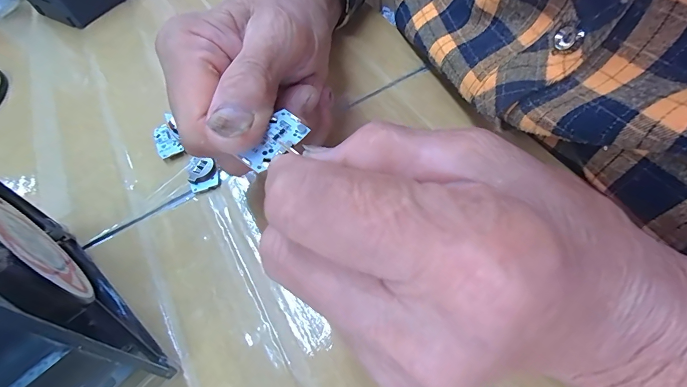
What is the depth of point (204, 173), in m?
0.214
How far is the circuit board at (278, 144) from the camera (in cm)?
13.9
